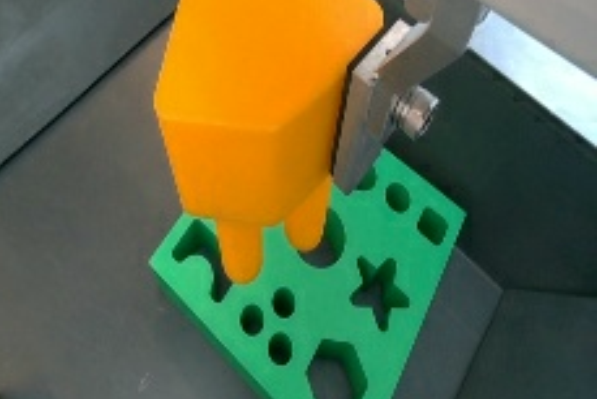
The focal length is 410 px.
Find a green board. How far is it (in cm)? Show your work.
Pixel: (353, 311)
Endpoints: (243, 373), (438, 196)
Span in pixels = √((438 - 243)² + (373 - 196)²) = 263 px
True span ≈ 24.0 cm
Distance = focal length · true span / span in pixels = 410 · 24.0 / 263 = 37.4 cm
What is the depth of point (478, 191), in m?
0.418
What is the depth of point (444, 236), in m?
0.410
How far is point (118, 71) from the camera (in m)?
0.543
